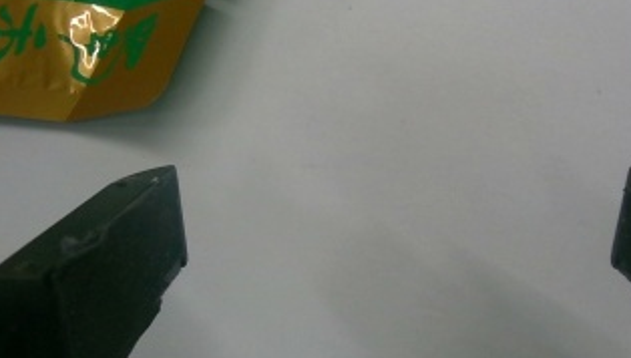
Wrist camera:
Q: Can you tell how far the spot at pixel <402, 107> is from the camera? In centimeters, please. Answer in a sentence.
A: That's 16.2cm.
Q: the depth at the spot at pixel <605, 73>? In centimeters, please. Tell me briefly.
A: About 15.5cm.
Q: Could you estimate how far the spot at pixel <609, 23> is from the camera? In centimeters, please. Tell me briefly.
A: Depth: 16.6cm.
